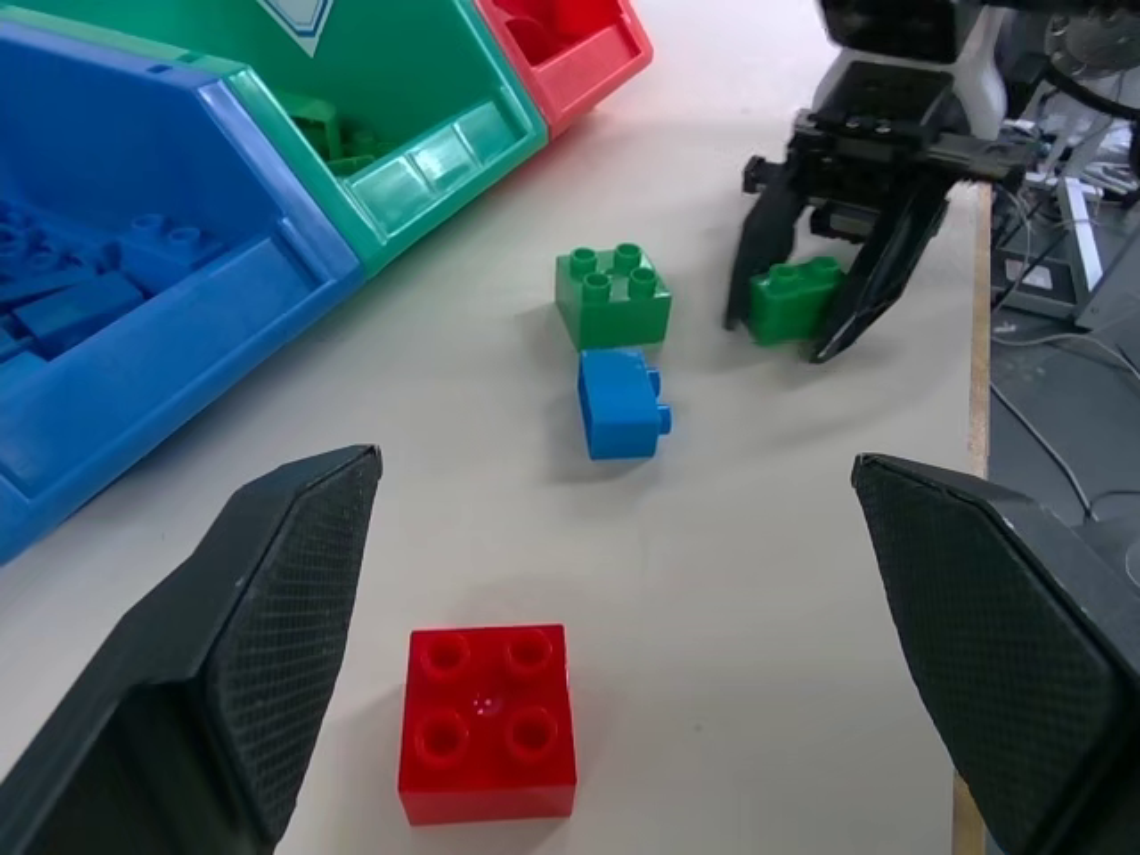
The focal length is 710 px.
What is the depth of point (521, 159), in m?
0.280
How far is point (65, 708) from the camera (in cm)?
5.5
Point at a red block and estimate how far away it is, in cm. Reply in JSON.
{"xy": [488, 722], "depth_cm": 12.7}
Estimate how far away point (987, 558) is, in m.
0.073
